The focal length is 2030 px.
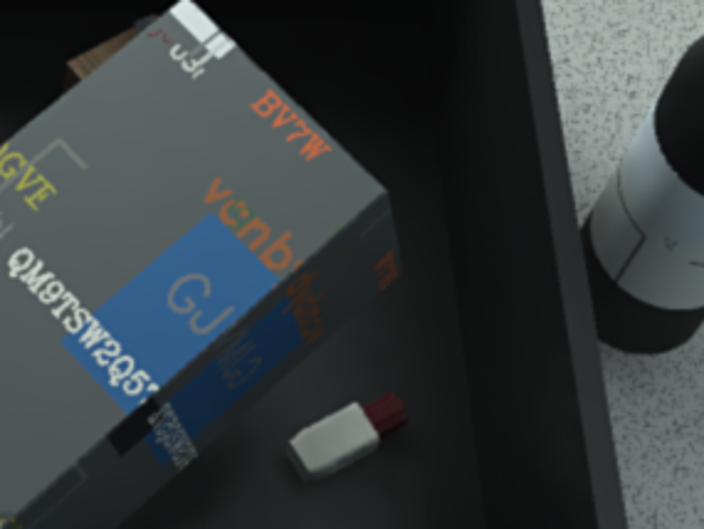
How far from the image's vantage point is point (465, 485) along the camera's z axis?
2.425ft

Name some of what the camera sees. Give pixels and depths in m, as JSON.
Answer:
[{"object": "box", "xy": [97, 302], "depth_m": 0.598}, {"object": "plug", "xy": [344, 436], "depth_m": 0.726}]

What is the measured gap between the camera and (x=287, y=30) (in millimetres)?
817

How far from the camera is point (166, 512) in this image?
2.341 feet

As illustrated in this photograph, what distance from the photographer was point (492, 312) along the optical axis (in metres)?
0.725

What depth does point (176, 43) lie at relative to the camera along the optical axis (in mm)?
628

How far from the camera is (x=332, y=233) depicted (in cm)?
60.0
